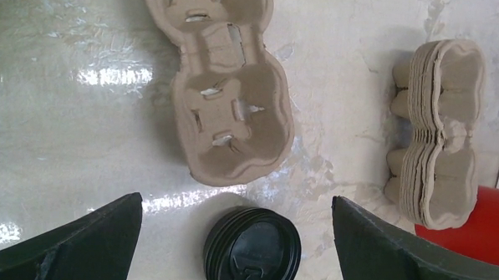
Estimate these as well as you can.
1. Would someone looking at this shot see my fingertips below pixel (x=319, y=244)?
Nope.
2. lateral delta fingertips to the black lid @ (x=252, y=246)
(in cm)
Right: 0.8 cm.
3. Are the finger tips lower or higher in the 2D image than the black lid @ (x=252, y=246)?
Higher.
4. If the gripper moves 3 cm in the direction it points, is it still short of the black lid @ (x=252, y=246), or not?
Yep.
